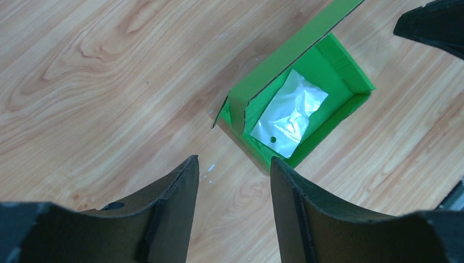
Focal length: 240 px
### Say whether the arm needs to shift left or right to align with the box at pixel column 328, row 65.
Right

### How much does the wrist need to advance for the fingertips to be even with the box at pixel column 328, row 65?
~12.7 centimetres

